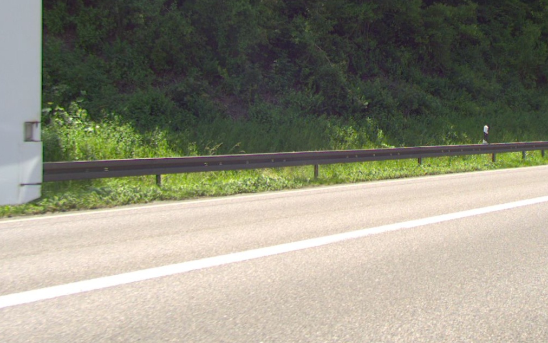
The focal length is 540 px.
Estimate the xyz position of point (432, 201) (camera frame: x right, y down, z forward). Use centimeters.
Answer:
(287, 52, 959)

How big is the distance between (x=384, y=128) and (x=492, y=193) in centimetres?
914

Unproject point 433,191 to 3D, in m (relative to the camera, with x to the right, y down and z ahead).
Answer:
(3.30, 0.40, 10.96)

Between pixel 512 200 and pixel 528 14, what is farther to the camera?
pixel 528 14

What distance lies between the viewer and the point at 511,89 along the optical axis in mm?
30328

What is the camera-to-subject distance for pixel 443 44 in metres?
28.1

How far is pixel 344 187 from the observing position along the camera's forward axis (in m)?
11.7

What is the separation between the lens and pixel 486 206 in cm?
903

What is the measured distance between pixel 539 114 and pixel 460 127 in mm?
8381

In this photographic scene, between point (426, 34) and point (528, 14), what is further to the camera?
point (528, 14)

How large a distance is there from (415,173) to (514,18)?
1108 inches

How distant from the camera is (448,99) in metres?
26.0

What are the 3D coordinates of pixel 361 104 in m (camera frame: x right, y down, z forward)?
(3.29, -2.38, 19.68)

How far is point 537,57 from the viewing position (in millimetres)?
32178

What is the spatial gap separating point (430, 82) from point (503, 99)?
3826 mm

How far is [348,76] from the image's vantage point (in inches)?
937

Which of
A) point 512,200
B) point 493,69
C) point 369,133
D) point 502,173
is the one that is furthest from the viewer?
point 493,69

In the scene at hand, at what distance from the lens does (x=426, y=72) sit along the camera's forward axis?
2867 centimetres

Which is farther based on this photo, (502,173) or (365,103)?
(365,103)

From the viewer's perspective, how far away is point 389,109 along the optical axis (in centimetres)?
2088

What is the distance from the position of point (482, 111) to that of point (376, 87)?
707cm

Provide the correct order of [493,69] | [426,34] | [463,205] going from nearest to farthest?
[463,205]
[426,34]
[493,69]

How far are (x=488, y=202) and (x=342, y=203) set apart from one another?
2584mm
